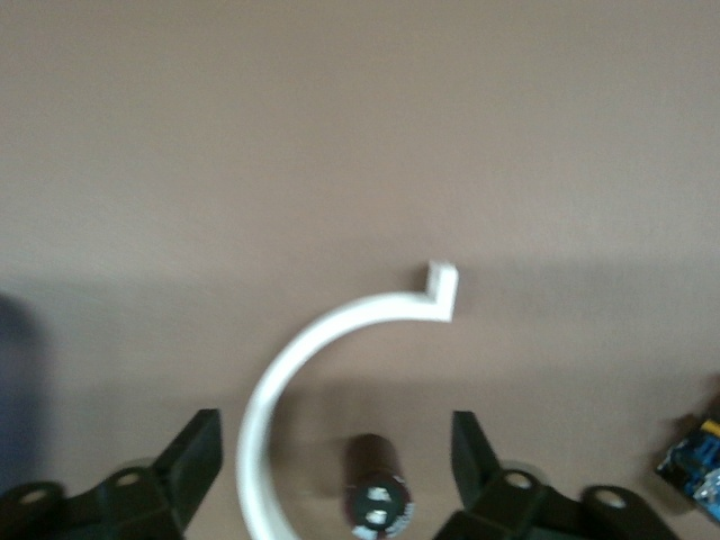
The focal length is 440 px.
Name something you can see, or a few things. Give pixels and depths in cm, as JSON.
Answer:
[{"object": "capacitor", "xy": [377, 500], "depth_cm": 17.6}, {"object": "white clamp", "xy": [327, 339], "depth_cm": 20.7}]

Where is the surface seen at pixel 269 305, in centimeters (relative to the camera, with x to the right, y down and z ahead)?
(-4.9, 1.6, 22.5)

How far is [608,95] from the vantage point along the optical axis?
232 millimetres

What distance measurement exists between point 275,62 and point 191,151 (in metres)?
0.063

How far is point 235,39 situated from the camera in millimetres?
224

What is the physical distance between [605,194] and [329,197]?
0.485 ft

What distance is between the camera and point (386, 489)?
178 mm

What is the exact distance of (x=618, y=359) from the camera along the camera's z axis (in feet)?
0.765

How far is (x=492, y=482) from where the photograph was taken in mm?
109

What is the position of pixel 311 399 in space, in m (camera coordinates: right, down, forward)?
(-0.027, 0.065, 0.225)

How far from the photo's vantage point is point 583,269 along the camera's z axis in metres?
0.232

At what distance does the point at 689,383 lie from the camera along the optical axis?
0.235m

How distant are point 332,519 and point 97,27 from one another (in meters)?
0.281

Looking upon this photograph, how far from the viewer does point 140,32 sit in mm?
222

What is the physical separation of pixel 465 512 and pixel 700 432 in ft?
0.707
